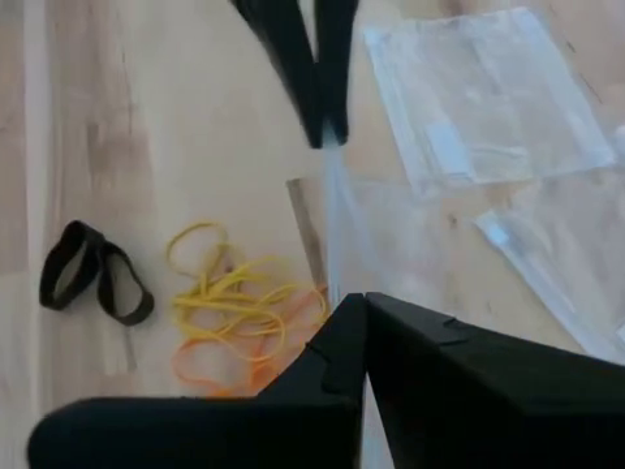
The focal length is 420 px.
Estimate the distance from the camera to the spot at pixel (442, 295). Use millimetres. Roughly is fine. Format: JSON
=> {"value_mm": 263}
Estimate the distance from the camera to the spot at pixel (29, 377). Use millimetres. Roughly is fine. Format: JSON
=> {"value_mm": 250}
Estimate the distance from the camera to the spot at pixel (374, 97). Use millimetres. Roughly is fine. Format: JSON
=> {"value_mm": 323}
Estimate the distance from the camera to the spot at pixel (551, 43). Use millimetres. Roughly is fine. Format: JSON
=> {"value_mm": 341}
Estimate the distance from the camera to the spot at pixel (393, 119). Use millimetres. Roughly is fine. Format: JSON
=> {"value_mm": 314}
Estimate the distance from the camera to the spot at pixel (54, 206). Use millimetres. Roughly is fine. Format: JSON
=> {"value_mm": 292}
